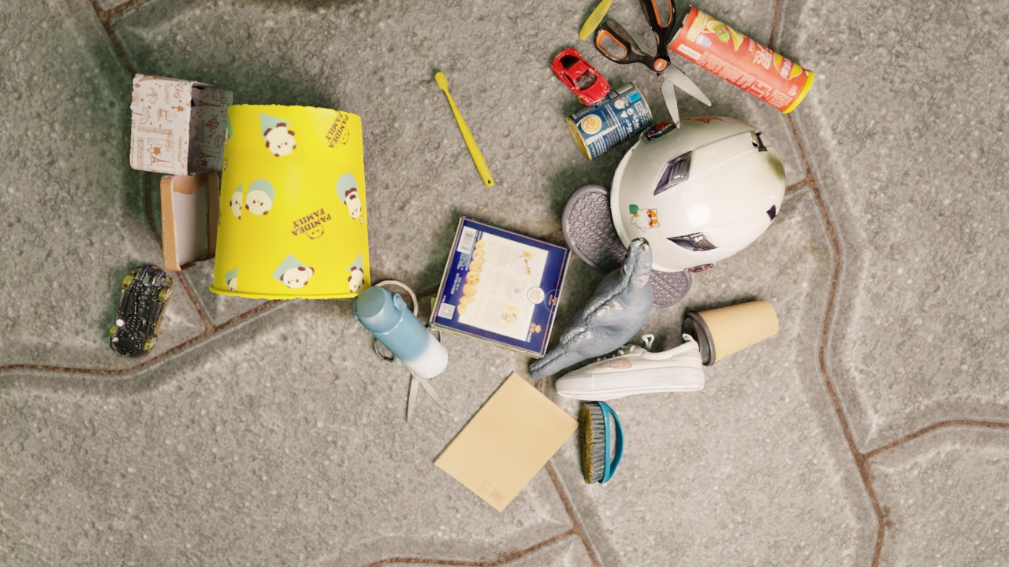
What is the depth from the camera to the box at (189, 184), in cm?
104.0
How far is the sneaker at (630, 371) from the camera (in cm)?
114.9
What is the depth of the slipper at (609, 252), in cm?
113.6
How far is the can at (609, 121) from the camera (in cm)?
109.1
